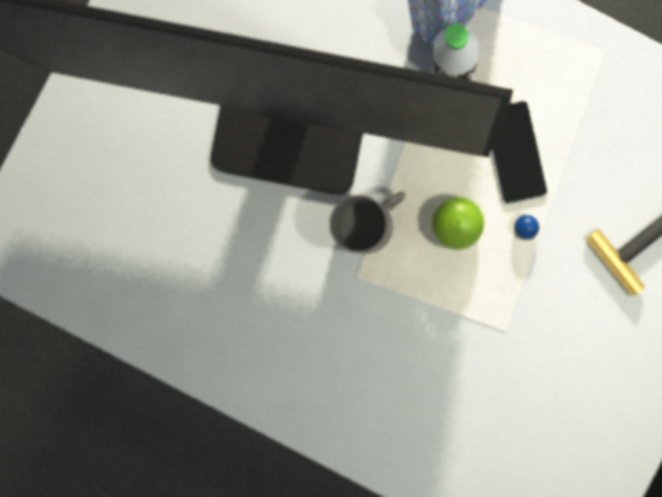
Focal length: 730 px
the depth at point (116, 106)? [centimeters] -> approx. 117.4 centimetres
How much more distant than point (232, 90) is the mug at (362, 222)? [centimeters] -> approx. 24.1 centimetres
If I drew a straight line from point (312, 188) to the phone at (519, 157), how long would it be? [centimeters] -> approx. 31.5 centimetres
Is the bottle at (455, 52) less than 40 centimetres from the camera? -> no
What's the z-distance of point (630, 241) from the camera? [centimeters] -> approx. 102.9 centimetres
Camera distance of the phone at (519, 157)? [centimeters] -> approx. 106.4 centimetres
